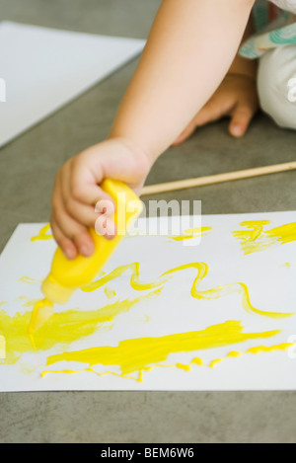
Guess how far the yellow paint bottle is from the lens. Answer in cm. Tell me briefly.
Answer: That's 68.9 centimeters.
